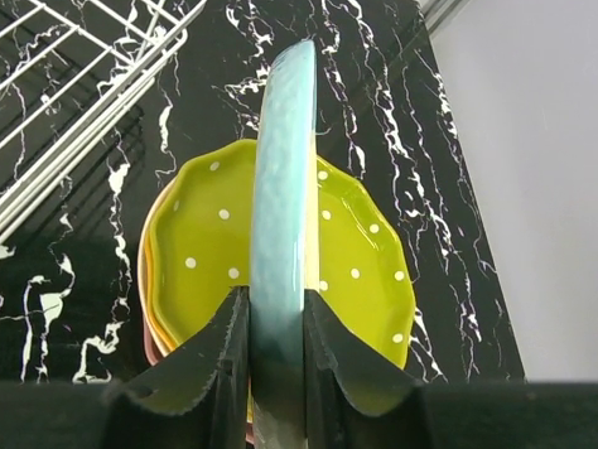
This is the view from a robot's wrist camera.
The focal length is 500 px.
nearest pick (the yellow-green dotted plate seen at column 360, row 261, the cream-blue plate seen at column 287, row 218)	The cream-blue plate.
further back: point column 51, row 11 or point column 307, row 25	Point column 307, row 25.
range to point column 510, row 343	49.1 cm.
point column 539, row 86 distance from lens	53.2 cm.
